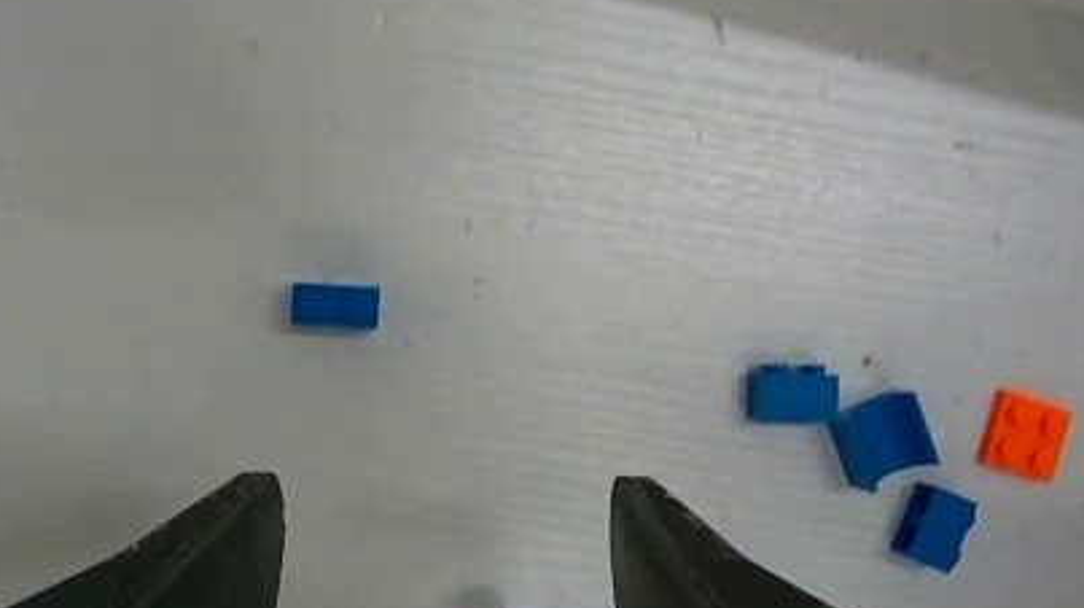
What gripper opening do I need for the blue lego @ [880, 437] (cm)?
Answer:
The real width of the blue lego @ [880, 437] is roughly 1.8 centimeters.
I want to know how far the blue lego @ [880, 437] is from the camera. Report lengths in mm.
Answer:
From the lens, the blue lego @ [880, 437] is about 209 millimeters away.
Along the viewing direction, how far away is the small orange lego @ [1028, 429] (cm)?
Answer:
The small orange lego @ [1028, 429] has a depth from the camera of 21.7 centimeters.
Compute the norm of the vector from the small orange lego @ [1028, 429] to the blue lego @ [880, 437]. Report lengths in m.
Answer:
The distance separating the small orange lego @ [1028, 429] and the blue lego @ [880, 437] is roughly 0.035 meters.
